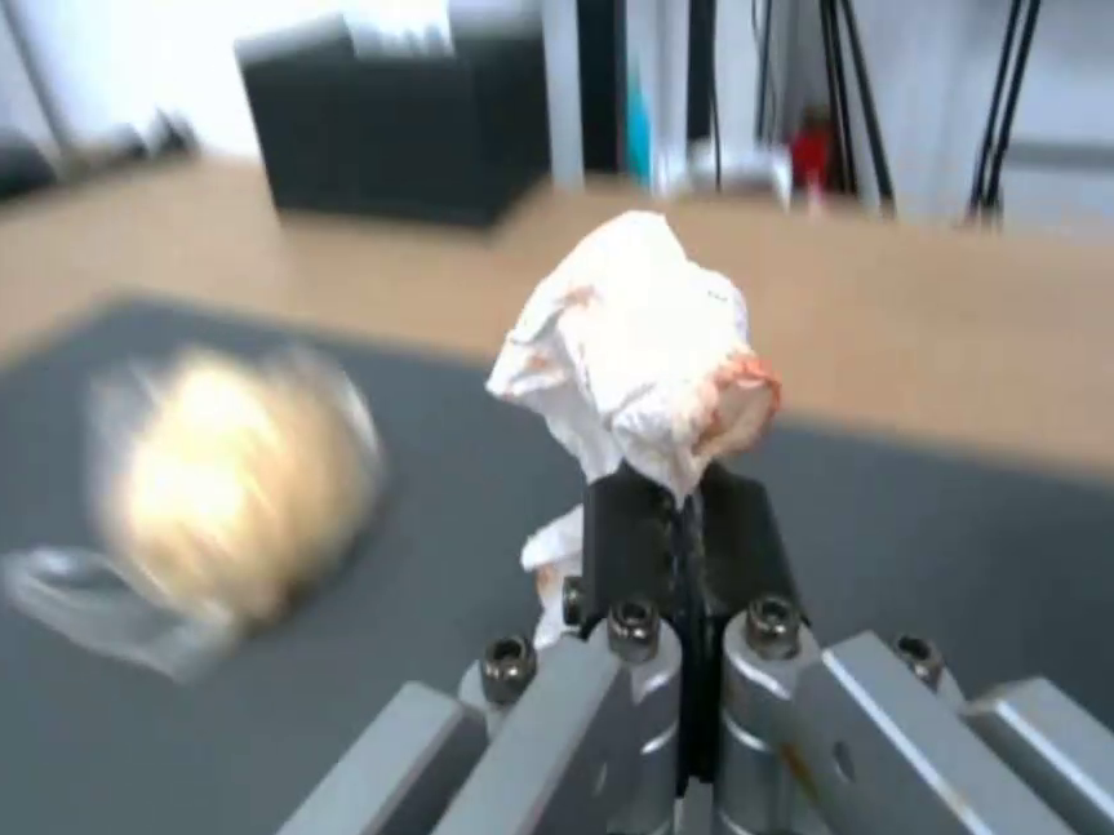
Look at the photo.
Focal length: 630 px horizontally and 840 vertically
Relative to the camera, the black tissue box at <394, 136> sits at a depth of 45.4 cm.
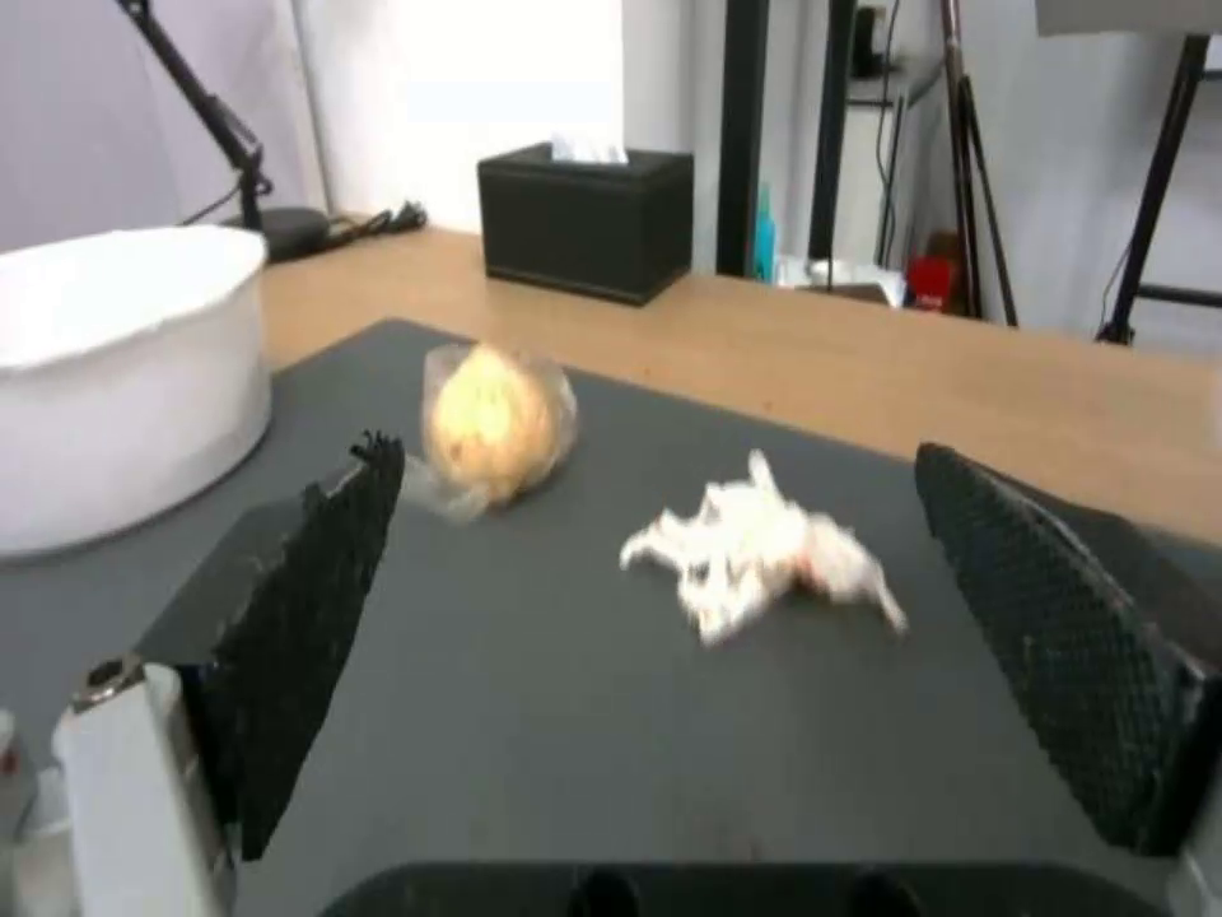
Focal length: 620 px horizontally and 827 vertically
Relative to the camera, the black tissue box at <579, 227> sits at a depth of 61.9 cm.
